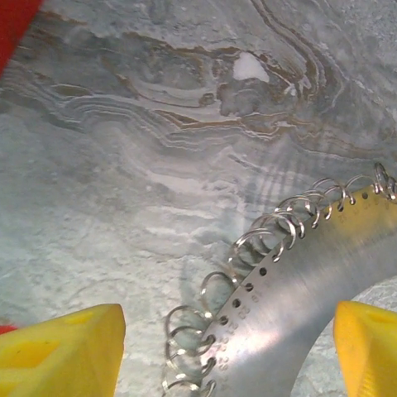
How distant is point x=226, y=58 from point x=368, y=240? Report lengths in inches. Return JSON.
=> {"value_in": 5.2}
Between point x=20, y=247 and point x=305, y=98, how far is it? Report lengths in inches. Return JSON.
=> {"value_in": 6.5}
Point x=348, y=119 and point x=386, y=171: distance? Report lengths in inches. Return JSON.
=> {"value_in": 1.6}
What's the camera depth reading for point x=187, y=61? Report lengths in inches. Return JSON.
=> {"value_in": 6.8}
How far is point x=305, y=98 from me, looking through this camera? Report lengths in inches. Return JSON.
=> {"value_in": 7.4}
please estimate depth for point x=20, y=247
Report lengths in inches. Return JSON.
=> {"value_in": 5.5}
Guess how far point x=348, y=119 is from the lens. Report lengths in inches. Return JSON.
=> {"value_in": 7.6}
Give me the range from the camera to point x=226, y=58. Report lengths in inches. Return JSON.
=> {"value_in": 7.0}
